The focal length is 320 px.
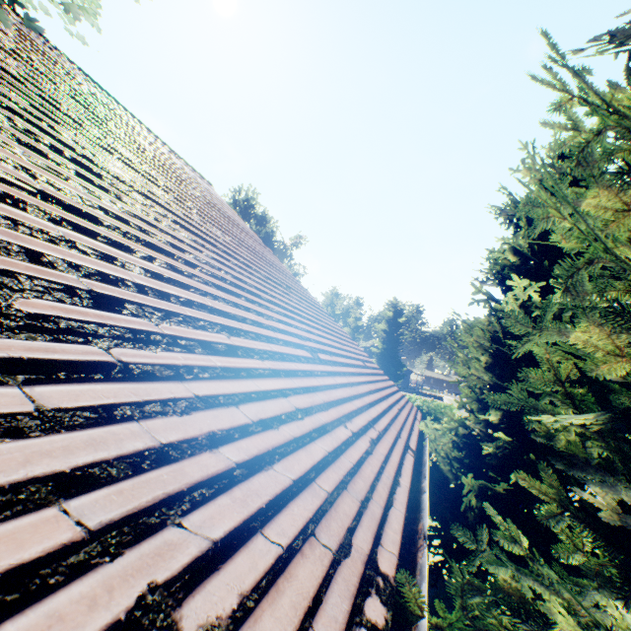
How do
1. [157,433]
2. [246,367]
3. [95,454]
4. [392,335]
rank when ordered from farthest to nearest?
[392,335] > [246,367] > [157,433] > [95,454]

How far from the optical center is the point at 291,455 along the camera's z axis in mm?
1908

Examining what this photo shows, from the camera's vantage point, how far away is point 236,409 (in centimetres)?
177

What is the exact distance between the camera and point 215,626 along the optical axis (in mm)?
914

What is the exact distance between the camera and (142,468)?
42.1 inches

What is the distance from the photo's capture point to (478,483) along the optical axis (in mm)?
6363

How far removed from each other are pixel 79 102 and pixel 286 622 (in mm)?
4850

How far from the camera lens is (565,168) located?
6.85 metres

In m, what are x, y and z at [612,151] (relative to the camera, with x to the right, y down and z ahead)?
(1.49, -0.82, 1.58)

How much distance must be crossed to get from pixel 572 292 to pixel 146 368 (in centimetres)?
202

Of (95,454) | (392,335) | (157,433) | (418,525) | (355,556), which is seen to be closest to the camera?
(95,454)

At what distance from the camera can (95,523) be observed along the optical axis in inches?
33.5

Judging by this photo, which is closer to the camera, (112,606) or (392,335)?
(112,606)

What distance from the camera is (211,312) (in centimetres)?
242

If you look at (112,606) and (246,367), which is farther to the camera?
(246,367)

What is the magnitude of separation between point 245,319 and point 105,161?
6.21 ft

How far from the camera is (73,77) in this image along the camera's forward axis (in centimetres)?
401

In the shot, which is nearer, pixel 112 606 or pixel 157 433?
pixel 112 606

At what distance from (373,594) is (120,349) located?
1.73 metres

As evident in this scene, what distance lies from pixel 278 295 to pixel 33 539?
422 centimetres

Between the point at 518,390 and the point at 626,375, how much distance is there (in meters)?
0.67

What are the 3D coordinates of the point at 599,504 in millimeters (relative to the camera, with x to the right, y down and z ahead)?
(1517, 1007, 1683)

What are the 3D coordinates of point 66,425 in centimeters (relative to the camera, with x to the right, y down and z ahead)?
(-76, 34, 97)
